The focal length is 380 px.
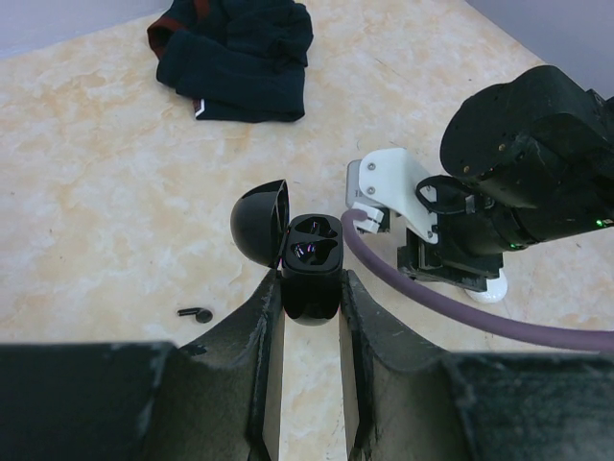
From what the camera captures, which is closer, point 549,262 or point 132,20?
point 549,262

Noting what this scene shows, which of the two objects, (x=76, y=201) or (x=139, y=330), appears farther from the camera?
(x=76, y=201)

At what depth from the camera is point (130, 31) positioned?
509mm

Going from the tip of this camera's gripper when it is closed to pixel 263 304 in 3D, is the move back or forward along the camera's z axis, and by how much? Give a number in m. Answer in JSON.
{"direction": "back", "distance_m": 0.042}

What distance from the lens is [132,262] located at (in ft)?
1.197

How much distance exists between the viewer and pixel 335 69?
542 mm

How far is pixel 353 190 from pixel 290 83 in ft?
0.845

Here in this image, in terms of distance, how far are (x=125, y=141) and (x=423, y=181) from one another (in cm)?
33.7

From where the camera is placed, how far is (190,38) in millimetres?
447

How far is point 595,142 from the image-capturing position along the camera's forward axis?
18.6 cm

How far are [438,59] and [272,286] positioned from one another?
59.5 cm

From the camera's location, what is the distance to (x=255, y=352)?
0.076 metres

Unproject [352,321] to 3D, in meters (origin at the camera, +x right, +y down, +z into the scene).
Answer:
(0.011, 0.024, 0.101)

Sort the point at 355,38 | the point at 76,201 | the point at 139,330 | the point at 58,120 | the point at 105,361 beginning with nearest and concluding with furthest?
the point at 105,361 → the point at 139,330 → the point at 76,201 → the point at 58,120 → the point at 355,38

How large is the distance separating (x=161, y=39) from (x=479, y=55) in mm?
496

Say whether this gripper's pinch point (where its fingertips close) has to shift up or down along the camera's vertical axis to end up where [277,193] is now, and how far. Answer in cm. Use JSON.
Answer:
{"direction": "up", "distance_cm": 3.2}

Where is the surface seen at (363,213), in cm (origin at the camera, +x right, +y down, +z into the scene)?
(3.6, -1.2, 26.5)

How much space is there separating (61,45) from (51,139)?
0.510ft

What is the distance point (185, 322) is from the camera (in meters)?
0.348

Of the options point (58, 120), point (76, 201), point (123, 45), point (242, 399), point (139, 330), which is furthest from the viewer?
point (123, 45)

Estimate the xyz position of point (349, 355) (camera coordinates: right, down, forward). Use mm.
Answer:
(11, 36, 107)

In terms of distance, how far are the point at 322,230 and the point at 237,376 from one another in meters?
0.089

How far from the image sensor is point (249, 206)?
4.92 inches

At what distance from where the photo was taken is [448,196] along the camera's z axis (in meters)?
0.297

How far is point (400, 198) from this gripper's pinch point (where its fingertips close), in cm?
13.6

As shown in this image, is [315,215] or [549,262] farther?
[549,262]

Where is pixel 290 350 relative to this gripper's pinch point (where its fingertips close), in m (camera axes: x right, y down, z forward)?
(-0.021, 0.093, 0.204)
